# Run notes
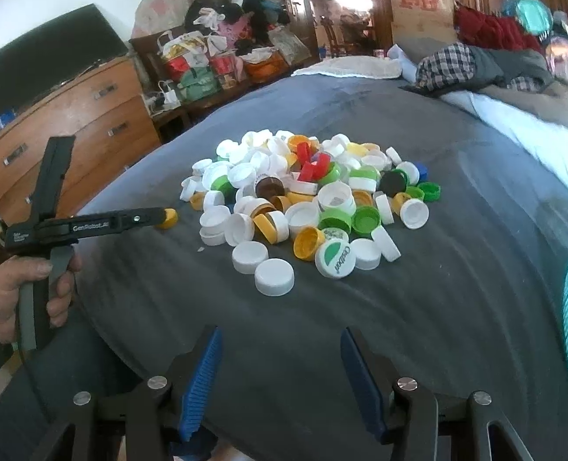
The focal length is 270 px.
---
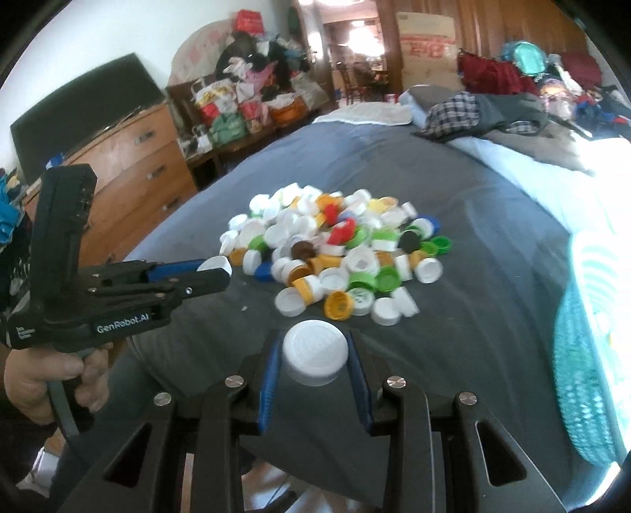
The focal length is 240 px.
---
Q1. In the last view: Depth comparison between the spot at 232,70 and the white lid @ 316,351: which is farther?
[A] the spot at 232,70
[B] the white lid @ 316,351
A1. [A] the spot at 232,70

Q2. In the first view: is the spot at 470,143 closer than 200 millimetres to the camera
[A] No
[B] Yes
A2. [A] No

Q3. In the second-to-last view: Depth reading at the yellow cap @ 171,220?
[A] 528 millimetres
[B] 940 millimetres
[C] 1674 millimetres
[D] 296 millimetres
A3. [D] 296 millimetres

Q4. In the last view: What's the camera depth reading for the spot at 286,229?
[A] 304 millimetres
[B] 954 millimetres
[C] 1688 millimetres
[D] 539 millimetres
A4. [A] 304 millimetres

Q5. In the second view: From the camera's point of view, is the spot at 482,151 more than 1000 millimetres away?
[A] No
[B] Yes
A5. [A] No

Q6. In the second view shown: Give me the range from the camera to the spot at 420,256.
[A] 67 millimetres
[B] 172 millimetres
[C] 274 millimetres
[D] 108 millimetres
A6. [C] 274 millimetres

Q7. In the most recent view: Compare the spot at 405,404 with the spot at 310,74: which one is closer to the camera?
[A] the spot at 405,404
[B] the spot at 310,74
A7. [A] the spot at 405,404

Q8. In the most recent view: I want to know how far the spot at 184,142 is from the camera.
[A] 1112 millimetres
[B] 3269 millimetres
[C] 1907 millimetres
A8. [A] 1112 millimetres

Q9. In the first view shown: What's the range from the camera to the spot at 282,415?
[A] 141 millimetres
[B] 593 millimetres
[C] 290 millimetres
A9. [A] 141 millimetres

